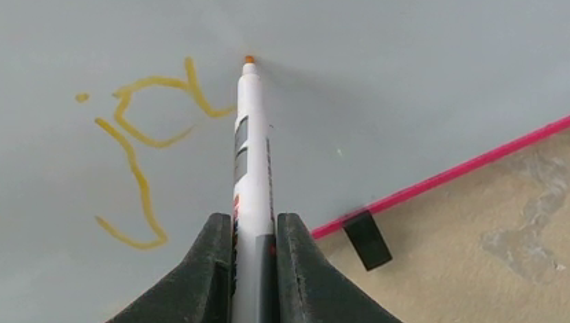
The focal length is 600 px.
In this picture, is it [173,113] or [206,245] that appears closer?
[206,245]

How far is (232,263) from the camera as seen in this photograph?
119 mm

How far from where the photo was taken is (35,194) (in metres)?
0.21

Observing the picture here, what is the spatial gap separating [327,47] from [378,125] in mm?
43

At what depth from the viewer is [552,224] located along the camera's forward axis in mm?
273

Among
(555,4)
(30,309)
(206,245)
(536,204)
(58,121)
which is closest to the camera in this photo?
(206,245)

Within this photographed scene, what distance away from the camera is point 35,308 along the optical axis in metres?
0.25

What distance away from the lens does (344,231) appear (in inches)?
11.18

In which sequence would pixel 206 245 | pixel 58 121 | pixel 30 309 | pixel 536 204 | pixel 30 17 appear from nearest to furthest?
pixel 206 245 < pixel 30 17 < pixel 58 121 < pixel 30 309 < pixel 536 204

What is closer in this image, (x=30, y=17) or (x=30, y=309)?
(x=30, y=17)

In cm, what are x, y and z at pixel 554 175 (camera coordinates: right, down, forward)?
(12.3, 0.6, 27.7)

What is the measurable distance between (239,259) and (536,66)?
17.0 centimetres

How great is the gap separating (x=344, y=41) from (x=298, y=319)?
0.14 metres

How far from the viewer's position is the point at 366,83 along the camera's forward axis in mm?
222

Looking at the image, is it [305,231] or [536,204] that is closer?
[305,231]

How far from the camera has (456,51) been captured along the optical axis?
0.22 meters

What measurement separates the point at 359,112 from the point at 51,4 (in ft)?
0.38

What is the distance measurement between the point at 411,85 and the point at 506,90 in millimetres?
42

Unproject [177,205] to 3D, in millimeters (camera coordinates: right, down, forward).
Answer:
(-42, 17, 234)

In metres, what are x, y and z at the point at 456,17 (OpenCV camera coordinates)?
(0.061, -0.051, 0.214)

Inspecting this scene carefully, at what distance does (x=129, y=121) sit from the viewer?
0.21 m

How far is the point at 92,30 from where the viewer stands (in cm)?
18.5

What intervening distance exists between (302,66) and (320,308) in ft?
0.44
